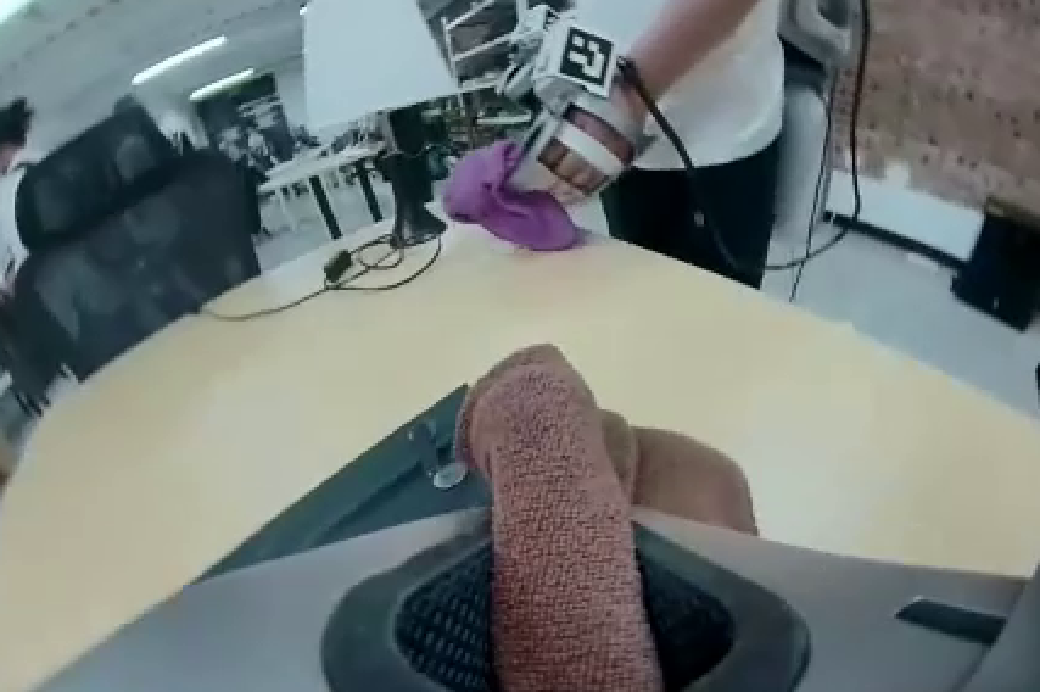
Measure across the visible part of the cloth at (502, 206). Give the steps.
Actual span: about 13.7 cm
Edges: (466, 157), (533, 247)
Apparent span = sqrt((533 - 466)^2 + (247 - 157)^2) = 112 px
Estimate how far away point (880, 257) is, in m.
1.753
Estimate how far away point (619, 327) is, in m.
0.310
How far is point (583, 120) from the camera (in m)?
0.355
